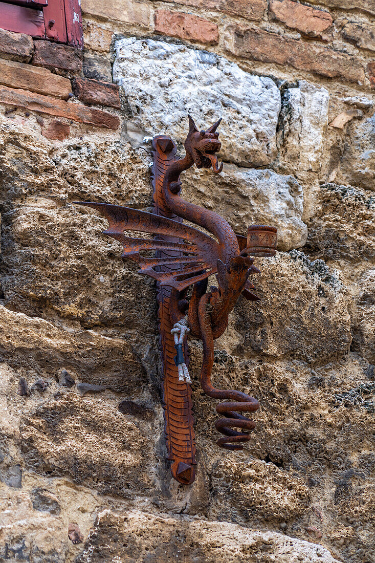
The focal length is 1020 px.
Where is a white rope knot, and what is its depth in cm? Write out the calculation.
Location: (179, 348)
Endpoints: (179, 320), (183, 381)
Size in pixels = √((183 − 179)² + (381 − 320)²) = 61 px
Actual size ≈ 11.1 cm
Depth = focal length × actual size ÷ size in pixels = 1020 × 11.1 ÷ 61 = 185.6 cm
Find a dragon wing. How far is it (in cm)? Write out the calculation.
Location: (154, 224)
Endpoints: (74, 201), (214, 272)
Size in pixels = √((214 − 74)² + (272 − 201)²) = 157 px
Actual size ≈ 29.2 cm
Depth = focal length × actual size ÷ size in pixels = 1020 × 29.2 ÷ 157 = 189.7 cm
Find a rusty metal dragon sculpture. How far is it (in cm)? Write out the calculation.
Location: (184, 273)
Endpoints: (190, 118), (193, 478)
Size in pixels = √((193 − 190)² + (478 − 118)²) = 360 px
Actual size ≈ 66.9 cm
Depth = focal length × actual size ÷ size in pixels = 1020 × 66.9 ÷ 360 = 189.6 cm
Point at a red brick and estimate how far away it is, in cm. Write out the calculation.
Location: (294, 53)
Endpoints: (227, 38), (364, 72)
Size in pixels = √((364 − 227)² + (72 − 38)²) = 141 px
Actual size ≈ 31.5 cm
Depth = focal length × actual size ÷ size in pixels = 1020 × 31.5 ÷ 141 = 227.9 cm
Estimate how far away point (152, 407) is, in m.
1.93
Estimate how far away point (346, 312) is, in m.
2.12
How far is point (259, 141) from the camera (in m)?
2.18
